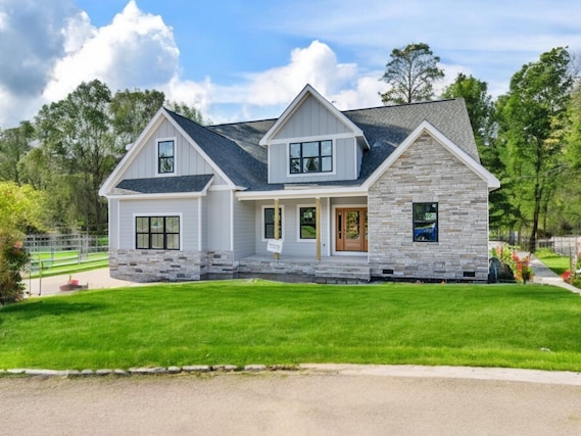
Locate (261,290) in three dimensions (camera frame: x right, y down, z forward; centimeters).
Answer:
(-82, 209, 1142)

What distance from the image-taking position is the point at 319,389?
4712 mm

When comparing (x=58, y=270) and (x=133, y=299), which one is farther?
(x=58, y=270)

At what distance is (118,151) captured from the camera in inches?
1639

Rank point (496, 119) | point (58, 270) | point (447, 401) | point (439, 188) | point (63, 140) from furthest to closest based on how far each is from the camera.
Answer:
point (63, 140) → point (496, 119) → point (58, 270) → point (439, 188) → point (447, 401)

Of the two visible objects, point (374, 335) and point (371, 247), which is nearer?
point (374, 335)

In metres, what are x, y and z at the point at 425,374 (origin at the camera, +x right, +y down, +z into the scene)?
(1.72, 2.00, 5.06)

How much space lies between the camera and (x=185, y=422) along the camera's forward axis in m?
4.08

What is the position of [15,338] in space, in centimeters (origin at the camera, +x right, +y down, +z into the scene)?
(-510, 224, 743)

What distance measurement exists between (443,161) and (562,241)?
69.1 ft

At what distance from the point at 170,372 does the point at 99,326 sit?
3.15 m

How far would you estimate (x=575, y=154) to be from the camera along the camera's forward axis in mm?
23300

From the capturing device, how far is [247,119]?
23.5 m

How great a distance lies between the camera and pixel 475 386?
15.3ft

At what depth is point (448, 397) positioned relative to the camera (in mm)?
4398

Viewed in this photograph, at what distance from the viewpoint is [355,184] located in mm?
15782

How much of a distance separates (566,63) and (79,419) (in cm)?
3641

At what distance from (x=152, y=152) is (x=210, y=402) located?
15174 millimetres

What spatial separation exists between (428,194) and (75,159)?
38.6 m

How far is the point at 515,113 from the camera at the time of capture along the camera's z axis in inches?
1191

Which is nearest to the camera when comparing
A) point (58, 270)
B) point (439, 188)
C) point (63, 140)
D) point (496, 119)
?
point (439, 188)

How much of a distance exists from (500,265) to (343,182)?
6.66 m

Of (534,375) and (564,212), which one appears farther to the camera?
(564,212)
